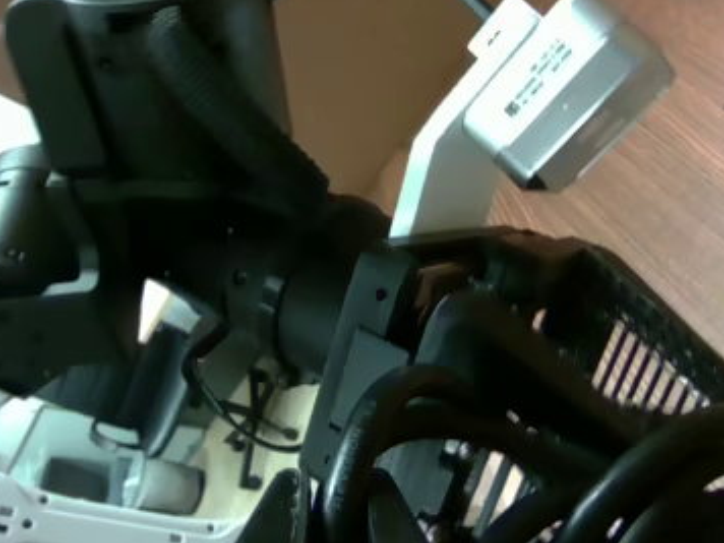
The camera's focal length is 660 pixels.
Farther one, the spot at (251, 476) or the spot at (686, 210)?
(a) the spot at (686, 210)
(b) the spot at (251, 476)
(b)
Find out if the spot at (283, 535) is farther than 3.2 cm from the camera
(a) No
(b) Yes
(b)
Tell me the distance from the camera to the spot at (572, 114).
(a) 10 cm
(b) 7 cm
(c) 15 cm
(c)
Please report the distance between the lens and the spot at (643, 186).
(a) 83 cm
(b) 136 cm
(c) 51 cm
(c)
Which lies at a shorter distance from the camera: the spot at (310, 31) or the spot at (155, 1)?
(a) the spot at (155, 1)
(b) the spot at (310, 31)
(a)
